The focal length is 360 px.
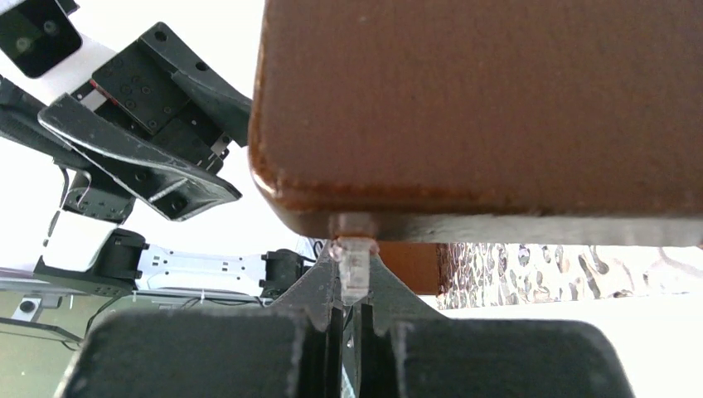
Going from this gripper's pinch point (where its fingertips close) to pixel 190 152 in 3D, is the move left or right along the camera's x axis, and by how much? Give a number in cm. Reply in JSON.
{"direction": "left", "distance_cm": 11.9}

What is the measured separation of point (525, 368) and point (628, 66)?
0.281 feet

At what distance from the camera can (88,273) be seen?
1.622 feet

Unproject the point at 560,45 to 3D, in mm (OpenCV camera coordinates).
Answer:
(50, -37, 85)

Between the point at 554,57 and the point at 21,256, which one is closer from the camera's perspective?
the point at 554,57

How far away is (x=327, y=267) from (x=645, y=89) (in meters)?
0.090

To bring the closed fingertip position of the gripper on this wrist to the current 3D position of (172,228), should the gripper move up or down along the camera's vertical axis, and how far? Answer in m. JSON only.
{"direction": "down", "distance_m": 0.054}

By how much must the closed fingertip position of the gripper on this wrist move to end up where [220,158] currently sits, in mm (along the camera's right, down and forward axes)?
(-103, -48, 129)

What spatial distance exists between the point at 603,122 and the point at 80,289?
0.630m

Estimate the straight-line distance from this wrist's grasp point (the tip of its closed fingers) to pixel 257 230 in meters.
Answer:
0.830

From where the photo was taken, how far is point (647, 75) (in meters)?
0.083

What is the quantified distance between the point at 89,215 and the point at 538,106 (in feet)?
1.366

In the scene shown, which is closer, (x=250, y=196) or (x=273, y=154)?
(x=273, y=154)

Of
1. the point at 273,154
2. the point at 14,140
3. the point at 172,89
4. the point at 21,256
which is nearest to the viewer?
the point at 273,154

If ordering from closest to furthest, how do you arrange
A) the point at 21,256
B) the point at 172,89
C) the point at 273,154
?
the point at 273,154
the point at 172,89
the point at 21,256

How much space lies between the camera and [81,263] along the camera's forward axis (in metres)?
0.466

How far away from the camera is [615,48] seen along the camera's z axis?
8.4 cm

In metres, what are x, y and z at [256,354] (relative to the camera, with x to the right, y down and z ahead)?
(-0.009, 0.014, 0.032)

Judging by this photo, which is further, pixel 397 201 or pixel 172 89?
pixel 172 89

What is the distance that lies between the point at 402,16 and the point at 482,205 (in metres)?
0.050

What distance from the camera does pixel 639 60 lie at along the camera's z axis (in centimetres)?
8.4

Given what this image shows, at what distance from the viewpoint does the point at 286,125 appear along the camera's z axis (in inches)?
3.15

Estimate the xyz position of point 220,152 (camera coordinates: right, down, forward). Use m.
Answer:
(-0.106, -0.036, 0.281)

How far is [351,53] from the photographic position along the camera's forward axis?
85 mm

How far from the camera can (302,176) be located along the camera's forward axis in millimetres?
78

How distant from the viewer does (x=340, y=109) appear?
82 mm

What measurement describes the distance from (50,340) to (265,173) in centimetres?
108.7
